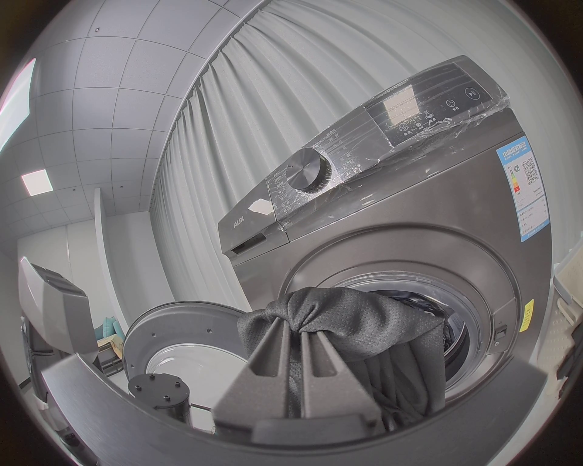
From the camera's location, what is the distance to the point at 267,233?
279 mm

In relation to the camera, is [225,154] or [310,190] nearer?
[310,190]

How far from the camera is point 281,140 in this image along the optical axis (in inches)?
33.57

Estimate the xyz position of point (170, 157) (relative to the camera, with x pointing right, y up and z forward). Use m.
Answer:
(-1.899, 1.168, 1.924)

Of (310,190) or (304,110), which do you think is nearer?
(310,190)

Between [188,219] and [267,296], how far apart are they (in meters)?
1.796

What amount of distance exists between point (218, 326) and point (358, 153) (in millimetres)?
370

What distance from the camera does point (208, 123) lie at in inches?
48.20

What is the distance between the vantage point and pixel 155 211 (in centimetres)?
289.8

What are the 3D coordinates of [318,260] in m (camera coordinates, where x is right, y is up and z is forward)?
(0.041, -0.045, 0.246)

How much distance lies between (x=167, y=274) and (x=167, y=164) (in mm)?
2403

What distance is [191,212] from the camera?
158.4 centimetres

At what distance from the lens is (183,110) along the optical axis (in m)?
1.564

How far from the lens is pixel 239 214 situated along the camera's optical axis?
1.063 ft

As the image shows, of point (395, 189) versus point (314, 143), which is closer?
point (395, 189)

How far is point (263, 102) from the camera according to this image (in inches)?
34.42

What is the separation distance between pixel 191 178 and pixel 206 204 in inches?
18.46
